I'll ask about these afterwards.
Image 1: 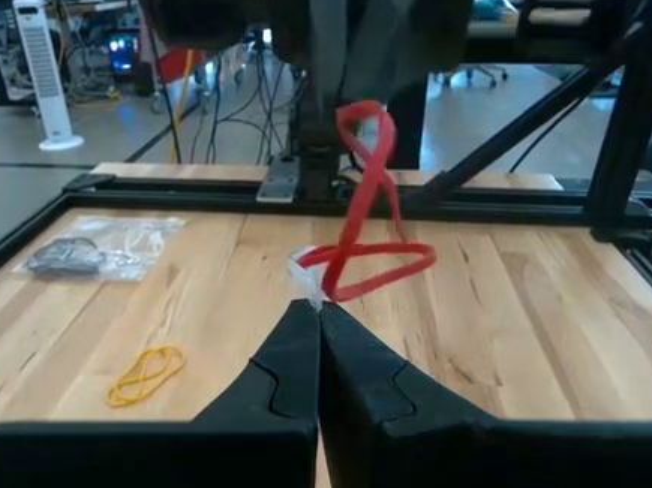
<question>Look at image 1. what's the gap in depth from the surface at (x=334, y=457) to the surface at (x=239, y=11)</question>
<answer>12.8 cm.</answer>
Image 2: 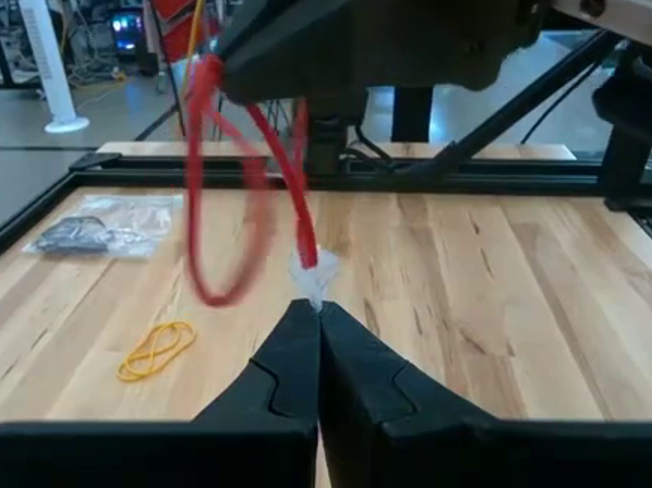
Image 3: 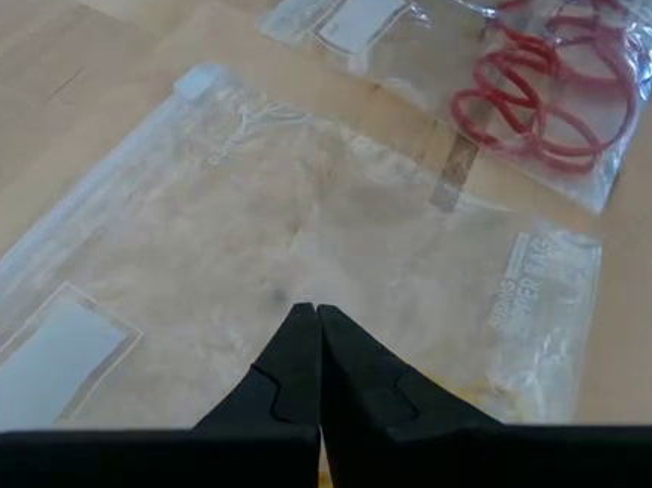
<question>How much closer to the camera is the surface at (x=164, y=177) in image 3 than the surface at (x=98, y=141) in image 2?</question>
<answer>299.6 cm.</answer>
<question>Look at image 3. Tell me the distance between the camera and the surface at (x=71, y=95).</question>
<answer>16.5 cm.</answer>
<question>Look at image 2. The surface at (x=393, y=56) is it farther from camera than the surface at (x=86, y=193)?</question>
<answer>No.</answer>
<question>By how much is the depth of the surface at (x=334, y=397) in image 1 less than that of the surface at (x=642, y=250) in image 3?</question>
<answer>11.0 cm.</answer>
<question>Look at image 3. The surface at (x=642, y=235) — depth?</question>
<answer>19.5 cm.</answer>
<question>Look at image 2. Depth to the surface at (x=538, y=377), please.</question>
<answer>39.0 cm.</answer>
